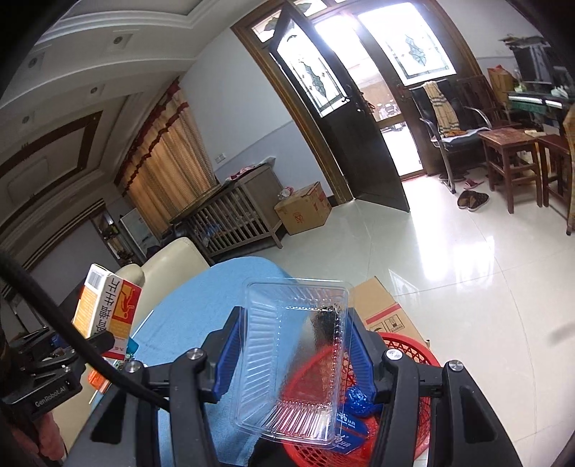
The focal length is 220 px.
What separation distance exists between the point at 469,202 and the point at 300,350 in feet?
5.723

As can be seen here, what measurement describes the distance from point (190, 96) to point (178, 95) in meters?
0.197

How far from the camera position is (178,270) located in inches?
42.72

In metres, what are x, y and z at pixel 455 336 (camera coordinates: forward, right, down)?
(0.671, 0.668, 0.341)

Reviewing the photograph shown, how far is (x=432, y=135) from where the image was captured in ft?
5.088

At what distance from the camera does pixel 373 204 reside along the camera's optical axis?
2119 millimetres

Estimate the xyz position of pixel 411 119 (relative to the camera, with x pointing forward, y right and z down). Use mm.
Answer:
(1704, 1220, -1356)

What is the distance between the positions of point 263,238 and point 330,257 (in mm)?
1007

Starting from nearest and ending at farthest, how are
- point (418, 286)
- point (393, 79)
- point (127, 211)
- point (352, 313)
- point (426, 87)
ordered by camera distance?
point (352, 313) < point (418, 286) < point (426, 87) < point (393, 79) < point (127, 211)

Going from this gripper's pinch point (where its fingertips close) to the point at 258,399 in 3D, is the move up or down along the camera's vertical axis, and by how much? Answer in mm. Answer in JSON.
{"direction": "down", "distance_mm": 50}

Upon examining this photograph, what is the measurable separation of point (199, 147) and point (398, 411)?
330.7cm

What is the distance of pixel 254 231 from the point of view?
239.3 cm

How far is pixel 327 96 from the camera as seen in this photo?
1574 mm

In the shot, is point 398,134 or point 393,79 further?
point 398,134

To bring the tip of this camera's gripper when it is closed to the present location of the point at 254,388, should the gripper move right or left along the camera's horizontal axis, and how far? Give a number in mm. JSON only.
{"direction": "left", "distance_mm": 22}

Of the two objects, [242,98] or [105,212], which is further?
[105,212]

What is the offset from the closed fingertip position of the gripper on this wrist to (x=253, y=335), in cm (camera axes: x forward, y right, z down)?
(-1.5, -2.2, 0.9)

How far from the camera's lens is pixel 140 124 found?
2637mm

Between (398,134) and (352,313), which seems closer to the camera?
(352,313)

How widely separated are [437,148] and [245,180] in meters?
2.035

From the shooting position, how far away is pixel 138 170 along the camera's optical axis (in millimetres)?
3292

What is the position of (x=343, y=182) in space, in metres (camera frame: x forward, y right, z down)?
(2.419, 0.601, -0.813)

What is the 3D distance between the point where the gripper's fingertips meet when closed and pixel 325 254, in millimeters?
1695

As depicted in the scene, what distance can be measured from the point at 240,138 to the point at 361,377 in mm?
2905

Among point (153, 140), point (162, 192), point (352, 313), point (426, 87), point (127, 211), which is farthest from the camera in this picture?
point (127, 211)

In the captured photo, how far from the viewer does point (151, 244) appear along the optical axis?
4.184m

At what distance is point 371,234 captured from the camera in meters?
1.679
